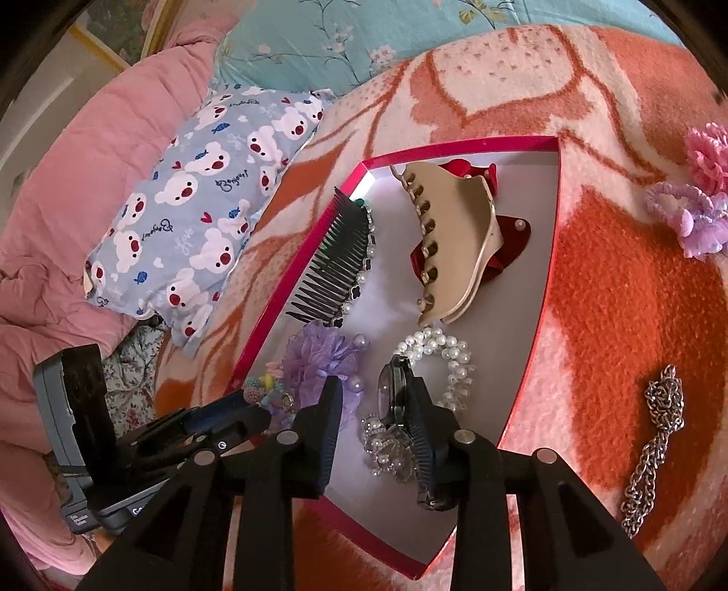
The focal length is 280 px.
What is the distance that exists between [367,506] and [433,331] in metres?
0.11

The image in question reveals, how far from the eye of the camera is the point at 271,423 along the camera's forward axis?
0.17 m

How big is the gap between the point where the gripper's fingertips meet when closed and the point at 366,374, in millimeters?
49

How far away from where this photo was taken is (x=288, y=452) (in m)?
0.07

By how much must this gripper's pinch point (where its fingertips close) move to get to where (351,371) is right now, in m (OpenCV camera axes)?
(-0.012, 0.000, 0.041)

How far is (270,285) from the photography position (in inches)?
12.10

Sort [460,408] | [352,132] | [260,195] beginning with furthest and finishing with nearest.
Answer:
[260,195] > [352,132] > [460,408]

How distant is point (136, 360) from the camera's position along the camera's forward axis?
486mm

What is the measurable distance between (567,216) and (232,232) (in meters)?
0.44

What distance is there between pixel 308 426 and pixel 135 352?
676 millimetres

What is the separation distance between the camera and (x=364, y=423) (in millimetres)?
159

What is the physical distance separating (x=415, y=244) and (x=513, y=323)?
0.10 metres

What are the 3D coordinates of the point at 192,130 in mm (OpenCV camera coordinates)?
(-322, -330, 351)

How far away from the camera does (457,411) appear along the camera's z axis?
0.13m

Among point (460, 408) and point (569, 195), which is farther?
point (569, 195)

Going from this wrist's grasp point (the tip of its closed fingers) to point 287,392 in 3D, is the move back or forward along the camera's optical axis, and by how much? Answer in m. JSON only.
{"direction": "forward", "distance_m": 0.039}

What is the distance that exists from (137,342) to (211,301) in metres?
0.34

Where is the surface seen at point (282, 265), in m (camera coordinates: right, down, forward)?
(-0.103, -0.055, 0.316)

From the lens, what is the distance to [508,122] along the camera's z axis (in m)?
0.21

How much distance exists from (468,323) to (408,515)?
0.371 feet

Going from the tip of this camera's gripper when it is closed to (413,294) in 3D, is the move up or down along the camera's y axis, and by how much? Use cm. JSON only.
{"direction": "up", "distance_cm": 4.8}

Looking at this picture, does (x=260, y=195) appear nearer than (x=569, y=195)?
No

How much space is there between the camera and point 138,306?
1.152 feet

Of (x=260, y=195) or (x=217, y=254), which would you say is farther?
(x=260, y=195)

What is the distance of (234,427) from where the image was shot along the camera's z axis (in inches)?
5.69

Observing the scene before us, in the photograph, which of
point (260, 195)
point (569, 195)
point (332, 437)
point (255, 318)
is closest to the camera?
point (332, 437)

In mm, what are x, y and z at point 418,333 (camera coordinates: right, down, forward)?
(28, 12, 158)
